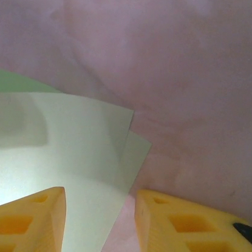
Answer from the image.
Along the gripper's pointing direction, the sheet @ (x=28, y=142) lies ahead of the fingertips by 2.0 centimeters.
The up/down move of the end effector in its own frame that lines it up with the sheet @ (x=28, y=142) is 1.3 centimeters up.
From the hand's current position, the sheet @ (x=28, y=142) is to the left.
